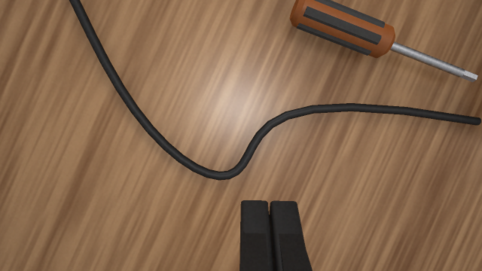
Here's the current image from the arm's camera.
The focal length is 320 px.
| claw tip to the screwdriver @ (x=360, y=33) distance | 0.127 m |
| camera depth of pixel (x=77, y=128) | 0.191 m |
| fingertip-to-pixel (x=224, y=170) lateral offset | Left 0.021 m |
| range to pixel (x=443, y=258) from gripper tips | 0.179 m |
